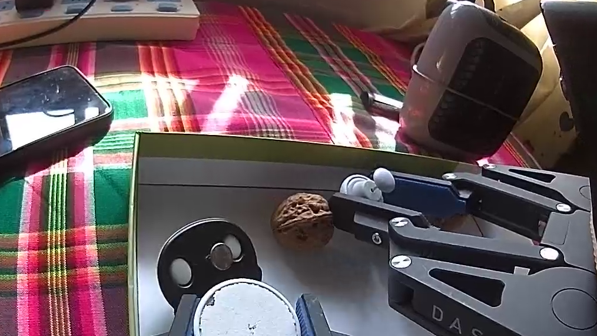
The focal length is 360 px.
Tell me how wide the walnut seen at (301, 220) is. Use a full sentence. In reality, the walnut seen at (301, 220) is 3.0 cm wide.
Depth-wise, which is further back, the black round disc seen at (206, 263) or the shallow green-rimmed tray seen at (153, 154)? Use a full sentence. For the black round disc seen at (206, 263) versus the shallow green-rimmed tray seen at (153, 154), the deeper object is the shallow green-rimmed tray.
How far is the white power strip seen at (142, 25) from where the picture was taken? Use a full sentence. Along the camera's viewing axis, the white power strip seen at (142, 25) is 27.6 cm out.
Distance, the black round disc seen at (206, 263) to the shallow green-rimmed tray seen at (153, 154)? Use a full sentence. Measured in 3D, the distance from the black round disc seen at (206, 263) to the shallow green-rimmed tray seen at (153, 154) is 6.2 cm.
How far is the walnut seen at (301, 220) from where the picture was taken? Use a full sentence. The walnut seen at (301, 220) appears at a camera distance of 16.4 cm.
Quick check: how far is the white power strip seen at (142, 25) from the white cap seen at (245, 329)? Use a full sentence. The white power strip seen at (142, 25) and the white cap seen at (245, 329) sit about 27.7 cm from each other.
